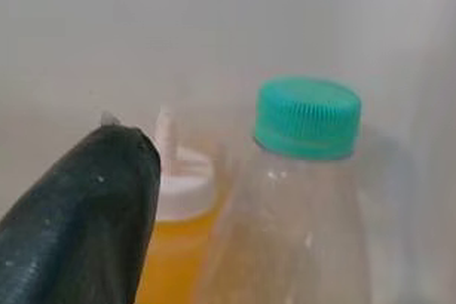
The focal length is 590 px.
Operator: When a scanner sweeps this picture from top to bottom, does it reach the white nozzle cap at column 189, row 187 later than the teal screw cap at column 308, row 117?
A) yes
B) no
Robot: A) yes
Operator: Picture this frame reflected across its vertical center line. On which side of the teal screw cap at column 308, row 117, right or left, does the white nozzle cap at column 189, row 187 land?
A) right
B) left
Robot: A) right
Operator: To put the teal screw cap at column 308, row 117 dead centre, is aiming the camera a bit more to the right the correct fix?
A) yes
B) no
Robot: A) yes
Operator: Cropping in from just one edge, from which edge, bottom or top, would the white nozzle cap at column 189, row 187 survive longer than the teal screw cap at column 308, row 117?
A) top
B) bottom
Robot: A) top
